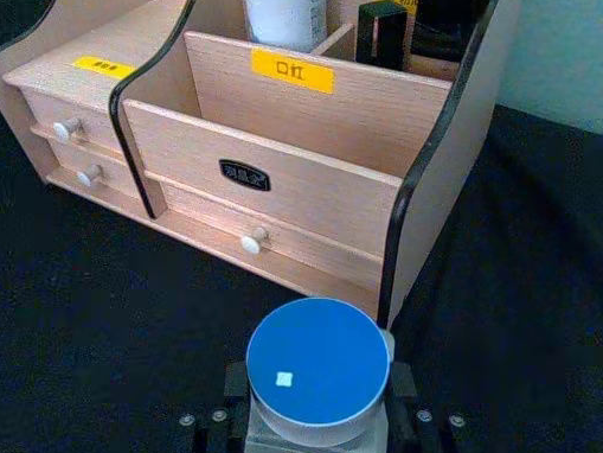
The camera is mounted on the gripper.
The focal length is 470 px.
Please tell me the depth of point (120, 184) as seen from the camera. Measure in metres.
0.319 m.
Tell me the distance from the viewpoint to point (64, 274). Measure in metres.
0.286 m.
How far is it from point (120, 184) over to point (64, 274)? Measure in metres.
0.071 m.
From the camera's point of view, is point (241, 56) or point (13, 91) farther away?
Point (13, 91).
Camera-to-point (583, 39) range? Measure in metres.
0.334 m.
